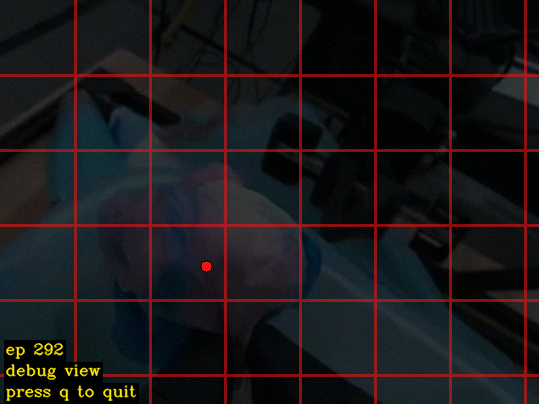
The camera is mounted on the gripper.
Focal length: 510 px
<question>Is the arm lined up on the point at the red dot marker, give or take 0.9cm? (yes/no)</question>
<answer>No.</answer>
